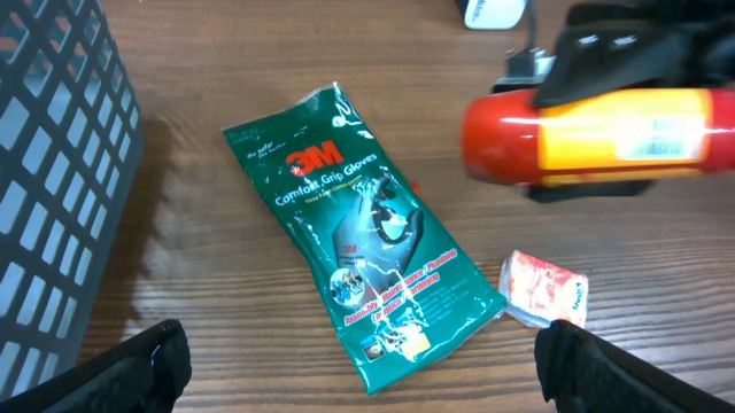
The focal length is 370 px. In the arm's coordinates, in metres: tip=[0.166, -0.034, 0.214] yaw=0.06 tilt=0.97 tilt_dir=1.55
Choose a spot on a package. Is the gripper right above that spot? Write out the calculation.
Package: at (409, 296)
Where the gripper would land: (332, 390)
Gap right in the image: about 0.059 m
Gap up in the image: about 0.072 m
Image right, in the arm's axes = (cos(yaw), sin(yaw)) = (cos(0.06), sin(0.06)) = (0.998, 0.060)
Image up, in the arm's axes = (-sin(yaw), cos(yaw)) = (-0.060, 0.998)
Move = gap right * image right + gap up * image up = 0.059 * (0.998, 0.060) + 0.072 * (-0.060, 0.998) = (0.055, 0.075) m
Target = tip + move = (0.166, -0.034) + (0.055, 0.075) = (0.221, 0.041) m
Distance to move = sqrt(0.055^2 + 0.075^2) = 0.093 m
Lined up (within 0.02 m)? 0.093 >= 0.02, so no
